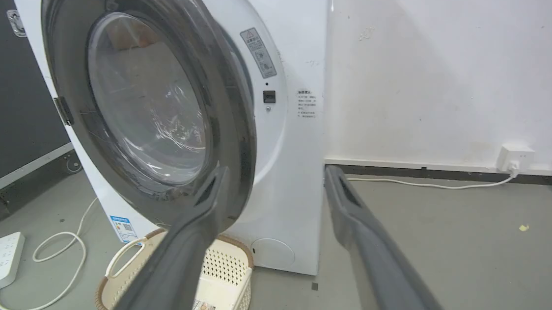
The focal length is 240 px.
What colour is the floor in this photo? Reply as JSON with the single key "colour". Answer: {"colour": "grey"}
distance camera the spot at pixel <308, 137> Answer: The depth is 43.3 cm.
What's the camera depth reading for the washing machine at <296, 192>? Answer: I'd estimate 49.7 cm.
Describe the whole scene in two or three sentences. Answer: A front-loading washing machine stands against a wall with its round door swung open, and a plastic basket with holes in its sides sits on the floor in front of it. Cables run along the floor on the left and along the base of the wall on the right. Two dark gripper fingers reach in from the bottom of the view.
